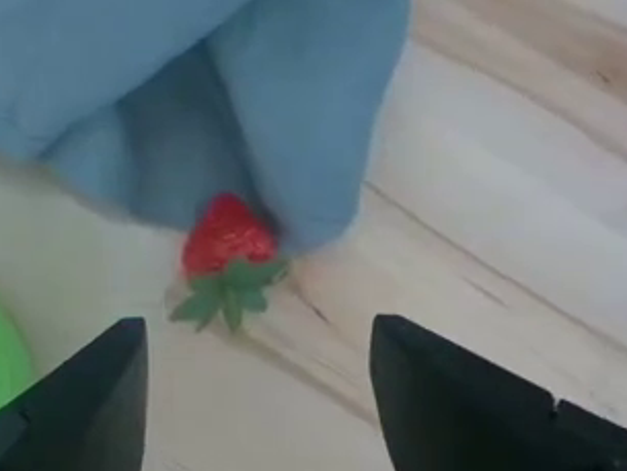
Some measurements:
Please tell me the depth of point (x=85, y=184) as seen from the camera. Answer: Roughly 20.7 cm from the viewpoint.
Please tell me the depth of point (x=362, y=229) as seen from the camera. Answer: Roughly 25.0 cm from the viewpoint.
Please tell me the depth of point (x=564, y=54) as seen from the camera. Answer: Roughly 26.7 cm from the viewpoint.
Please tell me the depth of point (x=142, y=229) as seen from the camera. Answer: Roughly 23.5 cm from the viewpoint.
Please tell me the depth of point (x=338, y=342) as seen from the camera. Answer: Roughly 24.7 cm from the viewpoint.
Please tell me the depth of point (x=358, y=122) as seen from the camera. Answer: Roughly 21.0 cm from the viewpoint.
